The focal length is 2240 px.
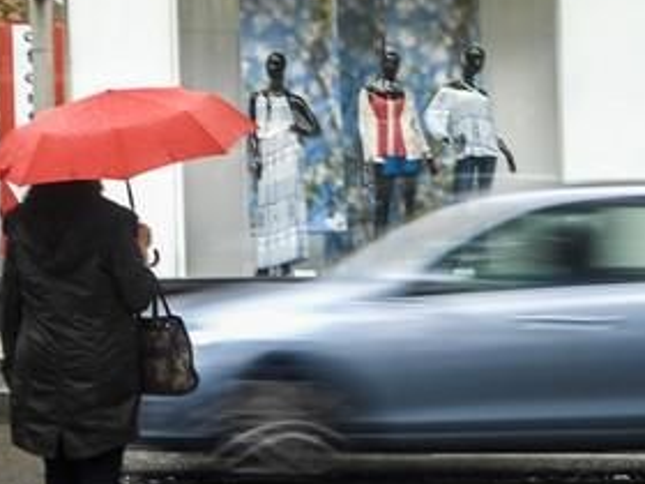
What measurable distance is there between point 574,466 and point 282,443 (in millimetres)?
1983

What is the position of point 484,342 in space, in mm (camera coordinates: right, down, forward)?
(871, 537, 11986)

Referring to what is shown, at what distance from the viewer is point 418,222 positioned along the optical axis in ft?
41.4

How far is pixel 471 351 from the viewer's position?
12.0m

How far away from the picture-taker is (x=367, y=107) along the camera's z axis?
20.6 meters

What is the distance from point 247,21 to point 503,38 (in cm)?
234

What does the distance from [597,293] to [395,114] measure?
866cm

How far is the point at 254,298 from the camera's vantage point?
12.4 metres

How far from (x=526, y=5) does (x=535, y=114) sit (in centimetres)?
99

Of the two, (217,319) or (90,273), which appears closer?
(90,273)

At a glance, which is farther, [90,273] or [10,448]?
[10,448]

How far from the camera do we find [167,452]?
1310 cm

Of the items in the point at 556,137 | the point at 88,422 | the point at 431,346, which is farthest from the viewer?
the point at 556,137

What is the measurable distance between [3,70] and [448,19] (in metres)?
4.03

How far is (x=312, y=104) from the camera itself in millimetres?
20604

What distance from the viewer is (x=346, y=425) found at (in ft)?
39.6

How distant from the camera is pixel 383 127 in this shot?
20.6 m

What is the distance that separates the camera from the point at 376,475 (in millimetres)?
12681

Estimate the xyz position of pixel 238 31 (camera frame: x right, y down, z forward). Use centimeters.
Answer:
(-76, -192, 2058)

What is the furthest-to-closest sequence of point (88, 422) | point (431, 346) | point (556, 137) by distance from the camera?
point (556, 137), point (431, 346), point (88, 422)

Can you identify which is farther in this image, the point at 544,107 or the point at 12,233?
the point at 544,107

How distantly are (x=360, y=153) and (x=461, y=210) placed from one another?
27.0ft

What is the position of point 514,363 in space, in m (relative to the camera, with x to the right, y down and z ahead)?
(1.03, 0.65, 11.97)
